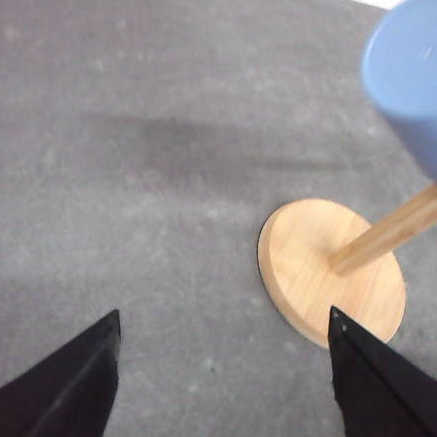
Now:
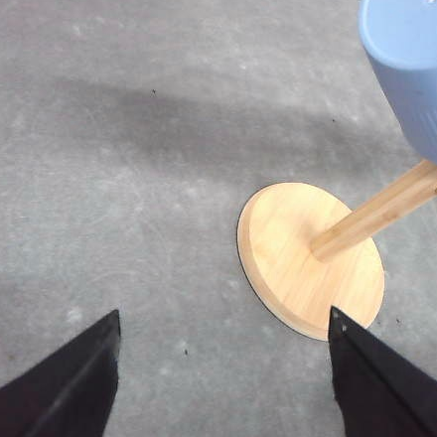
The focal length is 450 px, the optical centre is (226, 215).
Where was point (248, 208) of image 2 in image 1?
[268, 226]
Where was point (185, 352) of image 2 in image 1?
[211, 369]
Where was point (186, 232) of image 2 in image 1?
[208, 254]
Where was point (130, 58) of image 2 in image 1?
[150, 87]
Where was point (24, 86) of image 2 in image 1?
[53, 123]
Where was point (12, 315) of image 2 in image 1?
[50, 340]
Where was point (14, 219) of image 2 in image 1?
[49, 249]
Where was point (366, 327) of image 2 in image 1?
[388, 340]
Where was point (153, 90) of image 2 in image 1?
[173, 118]
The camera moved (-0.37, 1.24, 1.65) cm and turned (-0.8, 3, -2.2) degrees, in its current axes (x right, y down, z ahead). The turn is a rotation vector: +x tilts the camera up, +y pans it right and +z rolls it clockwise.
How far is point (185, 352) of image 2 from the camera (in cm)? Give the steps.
In image 1: (211, 369)
Lens distortion: small
Corrected for the turn = (211, 369) rotated by (0.8, -3, 2.2) degrees = (182, 361)
Parallax in y = 361 − 352 = 9 px, too small to triangulate
Estimated depth ≈ 31.9 cm
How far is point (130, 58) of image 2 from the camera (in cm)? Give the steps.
In image 1: (150, 87)
Lens distortion: small
Corrected for the turn = (150, 87) rotated by (0.8, -3, 2.2) degrees = (130, 76)
Parallax in y = 76 − 58 = 18 px
Pixels from centre = 76 − 215 = -139 px
Depth = (focal length × move down − pixels from centre × move ahead) ÷ parallax = (450 × 1.24 − (-139) × 1.65) ÷ 18 = (558 − (-229.35)) ÷ 18 = 787.35 ÷ 18 = 43.7 cm
